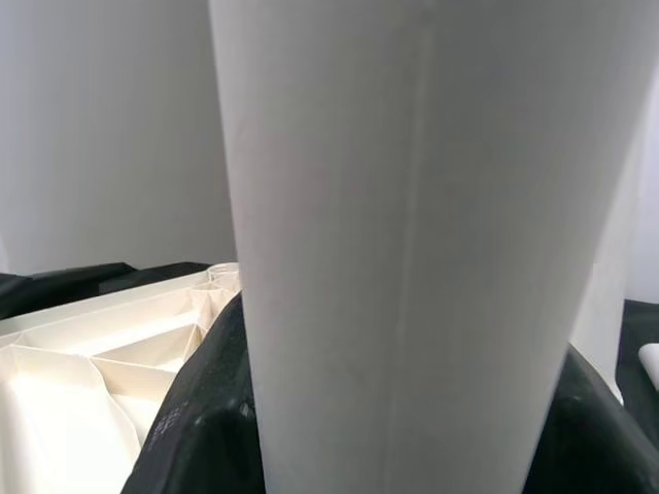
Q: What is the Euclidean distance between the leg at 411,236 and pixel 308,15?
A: 2.7 cm
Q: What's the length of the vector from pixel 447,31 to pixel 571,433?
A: 5.8 cm
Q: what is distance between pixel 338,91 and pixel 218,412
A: 4.4 cm
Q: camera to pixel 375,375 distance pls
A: 5.6 cm
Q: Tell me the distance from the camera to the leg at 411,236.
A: 4.9 cm
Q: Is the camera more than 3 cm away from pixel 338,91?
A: yes
